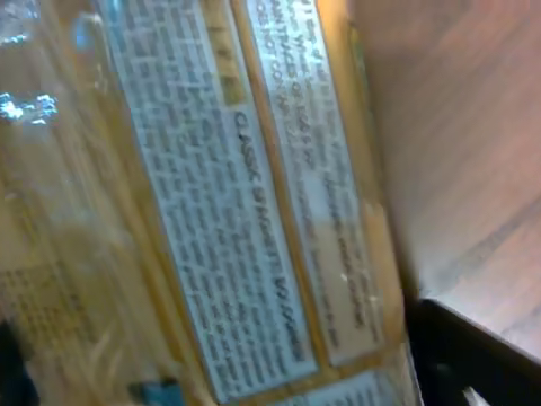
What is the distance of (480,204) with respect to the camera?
96mm

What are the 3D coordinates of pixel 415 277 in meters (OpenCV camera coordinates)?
(0.037, 0.020, 0.099)

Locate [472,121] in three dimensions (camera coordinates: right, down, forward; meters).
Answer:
(0.048, -0.020, 0.092)

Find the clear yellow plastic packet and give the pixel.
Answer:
(218, 214)

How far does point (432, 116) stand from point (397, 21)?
2.3cm

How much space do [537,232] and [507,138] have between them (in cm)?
2.6

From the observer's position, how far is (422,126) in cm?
9.1

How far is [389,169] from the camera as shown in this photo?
93mm

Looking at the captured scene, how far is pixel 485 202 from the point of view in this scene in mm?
96

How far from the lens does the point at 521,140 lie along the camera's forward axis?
0.307 ft

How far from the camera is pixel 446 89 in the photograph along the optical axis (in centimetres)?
9.0

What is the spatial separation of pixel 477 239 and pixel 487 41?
0.048m

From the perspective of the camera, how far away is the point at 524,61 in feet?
0.295

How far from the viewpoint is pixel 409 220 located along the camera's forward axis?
3.78 inches

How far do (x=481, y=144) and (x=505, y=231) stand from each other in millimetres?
24
